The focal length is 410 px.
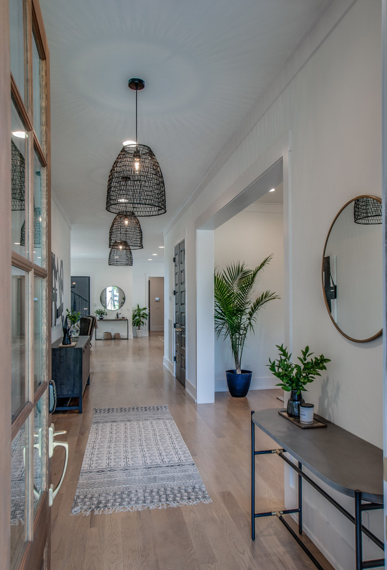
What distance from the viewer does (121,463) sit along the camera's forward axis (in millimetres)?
3336

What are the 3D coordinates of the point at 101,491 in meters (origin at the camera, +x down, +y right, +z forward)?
(1.43, -0.64, 2.84)

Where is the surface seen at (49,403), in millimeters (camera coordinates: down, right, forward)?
(347, -423, 1203)

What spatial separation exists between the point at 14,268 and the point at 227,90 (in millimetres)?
2499

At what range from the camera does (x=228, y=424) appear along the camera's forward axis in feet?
14.2

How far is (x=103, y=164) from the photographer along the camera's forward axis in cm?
433

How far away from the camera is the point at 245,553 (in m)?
2.14

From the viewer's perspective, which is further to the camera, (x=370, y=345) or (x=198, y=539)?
(x=198, y=539)

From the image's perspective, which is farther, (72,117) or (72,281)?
(72,281)

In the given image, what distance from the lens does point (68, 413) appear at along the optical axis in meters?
4.84

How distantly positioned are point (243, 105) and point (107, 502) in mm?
2918

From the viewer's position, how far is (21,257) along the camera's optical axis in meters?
0.81

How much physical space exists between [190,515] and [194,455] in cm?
97

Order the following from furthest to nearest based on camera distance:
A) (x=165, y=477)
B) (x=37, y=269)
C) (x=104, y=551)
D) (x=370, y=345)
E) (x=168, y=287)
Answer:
(x=168, y=287) → (x=165, y=477) → (x=104, y=551) → (x=370, y=345) → (x=37, y=269)

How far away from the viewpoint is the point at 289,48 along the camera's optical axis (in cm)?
234

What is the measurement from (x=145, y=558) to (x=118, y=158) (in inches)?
91.3

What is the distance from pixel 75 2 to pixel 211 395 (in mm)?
4367

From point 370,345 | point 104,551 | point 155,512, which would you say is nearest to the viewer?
point 370,345

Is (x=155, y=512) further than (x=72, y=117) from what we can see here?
No

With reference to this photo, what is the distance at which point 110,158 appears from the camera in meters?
4.16

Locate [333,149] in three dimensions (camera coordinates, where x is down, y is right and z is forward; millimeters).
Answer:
(-655, 680, 1989)

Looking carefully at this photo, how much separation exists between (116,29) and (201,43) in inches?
18.7

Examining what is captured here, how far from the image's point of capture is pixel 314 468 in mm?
1517
